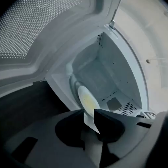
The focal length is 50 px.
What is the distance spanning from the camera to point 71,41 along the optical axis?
9.2 cm

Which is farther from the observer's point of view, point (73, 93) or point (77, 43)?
point (73, 93)

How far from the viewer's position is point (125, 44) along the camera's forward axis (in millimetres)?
80

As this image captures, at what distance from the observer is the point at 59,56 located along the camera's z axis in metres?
0.114

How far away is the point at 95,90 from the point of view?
36.3 cm

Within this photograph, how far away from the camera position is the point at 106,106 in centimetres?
28.3

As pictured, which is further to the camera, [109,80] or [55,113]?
[109,80]

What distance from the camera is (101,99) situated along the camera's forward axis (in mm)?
362

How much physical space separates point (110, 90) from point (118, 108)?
0.519 ft

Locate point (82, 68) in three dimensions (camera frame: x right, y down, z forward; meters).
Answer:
(-0.012, -0.112, 0.359)

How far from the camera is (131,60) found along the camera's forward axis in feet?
0.280

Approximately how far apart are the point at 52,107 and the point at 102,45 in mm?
249

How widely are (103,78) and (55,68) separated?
0.993 ft

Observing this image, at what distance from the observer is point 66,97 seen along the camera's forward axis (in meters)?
0.150

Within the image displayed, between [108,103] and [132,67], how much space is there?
264mm

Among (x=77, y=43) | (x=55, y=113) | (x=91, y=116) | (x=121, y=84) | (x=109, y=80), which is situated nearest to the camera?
(x=77, y=43)

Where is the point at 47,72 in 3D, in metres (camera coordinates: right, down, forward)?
(-0.105, -0.034, 0.129)
